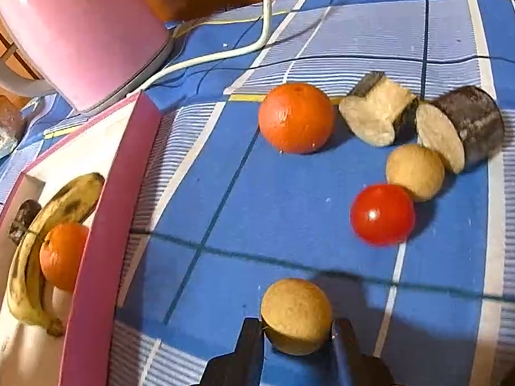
Is the red tomato at (381, 213) narrow enough to fit between the fingers when they open to 1 cm?
A. Yes
B. No
-> B
Which side of the image would the small tan fruit at (297, 315) move toward on its way to the pink-rimmed tray at (94, 248), the left or the right?
A. right
B. left
-> B
Which direction, right or left, would a robot push the small tan fruit at (297, 315) to get it to the red tomato at (381, 213)?
A. left
B. right
-> B
Up or down in the image: which way must the pink-rimmed tray at (94, 248) move to reach the small tan fruit at (297, 315)?
A. up
B. down
-> B
Is the red tomato at (381, 213) down or up from the small tan fruit at (297, 315), going by the image?
A. up
B. down
-> A
